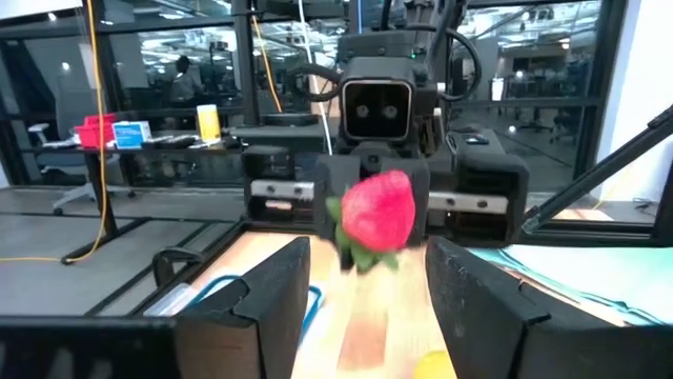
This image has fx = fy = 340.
**Question:** Along the gripper's axis, how far is the red strawberry ahead of the jaws, in centimetres? Format: JSON
**Answer:** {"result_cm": 3.3}

**Question:** How far must the end effector travel sideways and vertically to aim directly at the red strawberry, in centimetres? Format: JSON Count right and down as positive.
**Answer:** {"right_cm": 0.5, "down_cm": -0.4}

